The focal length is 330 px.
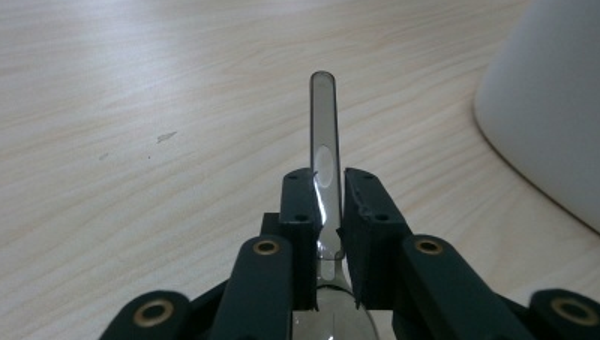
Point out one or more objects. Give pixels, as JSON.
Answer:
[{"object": "clear plastic spoon", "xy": [326, 119]}]

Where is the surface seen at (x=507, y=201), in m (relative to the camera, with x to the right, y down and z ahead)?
(0.115, 0.018, 0.178)

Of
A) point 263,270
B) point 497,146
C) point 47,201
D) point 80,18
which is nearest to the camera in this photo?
point 263,270

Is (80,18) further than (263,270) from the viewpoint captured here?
Yes

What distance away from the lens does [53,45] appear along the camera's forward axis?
21.1cm

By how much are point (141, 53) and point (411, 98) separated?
0.18 m

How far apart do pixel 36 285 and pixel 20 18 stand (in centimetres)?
19.3

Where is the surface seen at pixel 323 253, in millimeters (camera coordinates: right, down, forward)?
(7, 24, 92)

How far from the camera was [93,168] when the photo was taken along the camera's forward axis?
0.539 ft

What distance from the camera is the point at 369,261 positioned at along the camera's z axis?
7.8 centimetres

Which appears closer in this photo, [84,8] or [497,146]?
[497,146]

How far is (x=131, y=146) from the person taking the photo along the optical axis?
0.571ft

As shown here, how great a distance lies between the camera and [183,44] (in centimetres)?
22.6

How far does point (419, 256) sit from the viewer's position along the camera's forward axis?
6.7cm

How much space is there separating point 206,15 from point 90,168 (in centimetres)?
14.7

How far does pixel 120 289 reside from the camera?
134 millimetres

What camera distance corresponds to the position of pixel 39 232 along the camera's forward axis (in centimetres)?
14.4

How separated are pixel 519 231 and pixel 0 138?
10.79 inches
